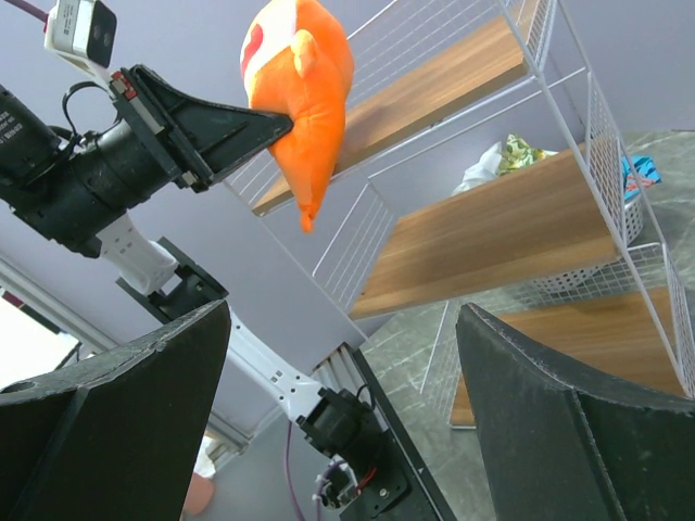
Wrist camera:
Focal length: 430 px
<question>Compared with the point at x=59, y=380, is the point at x=369, y=409 farther from the camera? Return a boolean.</question>
<answer>true</answer>
<question>Which object lies further away from the lens, the point at x=39, y=210 or the point at x=566, y=490?</question>
<answer>The point at x=39, y=210 lies farther out.</answer>
<question>For this image, determine the depth of the point at x=115, y=503.</question>
<answer>8.2 cm or so.</answer>
<question>Need to know how much deeper the point at x=207, y=20 is than the point at x=422, y=482.</question>
<answer>Roughly 11.6 cm farther from the camera.</answer>
